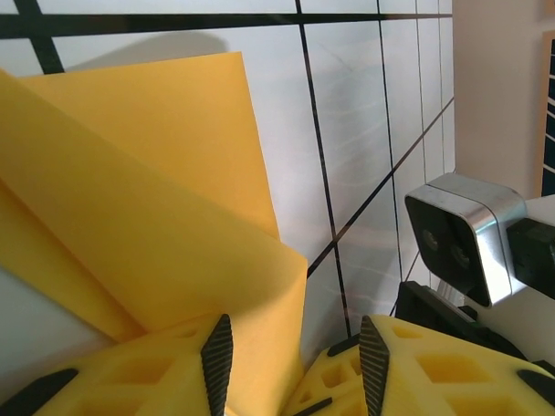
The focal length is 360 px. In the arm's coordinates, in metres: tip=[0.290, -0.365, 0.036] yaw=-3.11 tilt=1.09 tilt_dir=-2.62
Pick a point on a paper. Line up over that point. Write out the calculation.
Paper: pixel (138, 207)
Where the gripper would land: (241, 318)
Error right in the picture ≈ -0.028 m
Error up in the picture ≈ 0.033 m
Picture right, in the arm's axes = (cos(yaw), sin(yaw)) = (cos(-3.11), sin(-3.11)) = (-1.000, -0.032)
Picture up, in the arm's axes = (-sin(yaw), cos(yaw)) = (0.032, -1.000)
Move = error right · picture right + error up · picture up = -0.028 · (-1.000, -0.032) + 0.033 · (0.032, -1.000) = (0.029, -0.032) m
Goal = tip + move = (0.290, -0.365) + (0.029, -0.032) = (0.319, -0.397) m
Distance to move = √(0.029² + (-0.032)²) = 0.043 m
Lined up before the move (within 0.02 m)? 0.043 ≥ 0.02, so no
